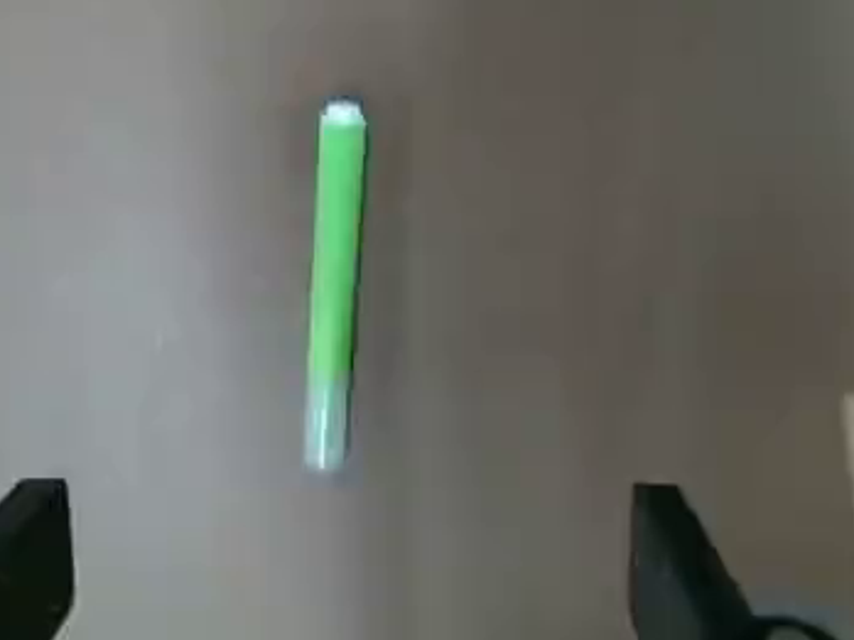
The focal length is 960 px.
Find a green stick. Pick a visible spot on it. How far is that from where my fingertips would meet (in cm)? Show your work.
Where the fingertips would meet: pixel (356, 496), depth: about 15.6 cm
Green stick: pixel (334, 283), depth: about 33.9 cm
Forward = object depth - fingertip depth = 33.9 - 15.6 = 18.3 cm
Right of the fingertips: about -1.7 cm
Down from the fingertips: about -1.7 cm
Distance = sqrt(forward^2 + right^2 + down^2) = sqrt(18.3^2 + (-1.7)^2 + (-1.7)^2) = 18.5 cm
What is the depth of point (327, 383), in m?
0.345
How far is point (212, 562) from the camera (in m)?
0.356
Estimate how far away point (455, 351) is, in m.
0.348
